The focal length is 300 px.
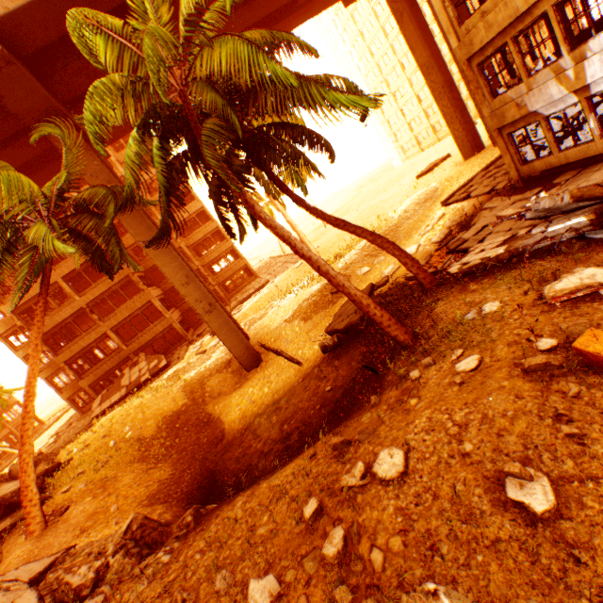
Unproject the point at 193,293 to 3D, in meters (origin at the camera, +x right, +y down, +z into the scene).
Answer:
(-6.10, -0.45, 17.05)

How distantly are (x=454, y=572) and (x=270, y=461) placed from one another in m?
7.21

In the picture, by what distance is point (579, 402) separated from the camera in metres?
3.82

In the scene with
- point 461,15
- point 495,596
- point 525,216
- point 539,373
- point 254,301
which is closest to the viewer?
point 495,596

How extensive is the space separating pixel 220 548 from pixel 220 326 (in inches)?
520

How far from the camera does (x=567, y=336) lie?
4.82 metres

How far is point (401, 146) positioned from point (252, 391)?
220 ft

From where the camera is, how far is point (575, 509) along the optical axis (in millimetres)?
2965

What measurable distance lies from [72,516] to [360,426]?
10497 millimetres

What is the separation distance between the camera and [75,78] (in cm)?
1514

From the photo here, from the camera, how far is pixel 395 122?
206ft

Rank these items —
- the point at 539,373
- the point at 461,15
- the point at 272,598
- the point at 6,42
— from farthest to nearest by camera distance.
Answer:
1. the point at 461,15
2. the point at 6,42
3. the point at 539,373
4. the point at 272,598

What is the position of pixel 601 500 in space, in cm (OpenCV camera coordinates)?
(291, 193, 292)

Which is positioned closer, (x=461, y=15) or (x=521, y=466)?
(x=521, y=466)

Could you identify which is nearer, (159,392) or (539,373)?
(539,373)

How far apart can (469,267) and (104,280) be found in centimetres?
3015

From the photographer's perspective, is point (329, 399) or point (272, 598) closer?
point (272, 598)

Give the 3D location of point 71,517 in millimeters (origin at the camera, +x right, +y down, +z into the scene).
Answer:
(-7551, 7088, 9883)

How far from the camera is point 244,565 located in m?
4.41

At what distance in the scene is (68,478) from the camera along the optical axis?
1220 centimetres

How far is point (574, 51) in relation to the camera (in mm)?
9570

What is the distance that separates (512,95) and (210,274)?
34.9 m

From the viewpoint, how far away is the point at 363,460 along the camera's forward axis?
5.02 meters
